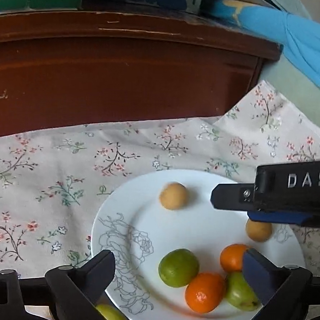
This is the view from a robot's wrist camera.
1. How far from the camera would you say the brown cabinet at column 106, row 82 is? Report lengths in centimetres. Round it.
32 cm from the camera.
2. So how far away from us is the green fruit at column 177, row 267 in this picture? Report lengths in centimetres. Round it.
Around 20 cm.
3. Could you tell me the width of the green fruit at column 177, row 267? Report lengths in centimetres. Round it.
About 3 cm across.
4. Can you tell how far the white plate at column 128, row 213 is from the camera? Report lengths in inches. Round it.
Close to 10 in.
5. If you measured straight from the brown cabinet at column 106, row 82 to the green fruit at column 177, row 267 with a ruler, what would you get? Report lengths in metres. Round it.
Estimated: 0.24 m.
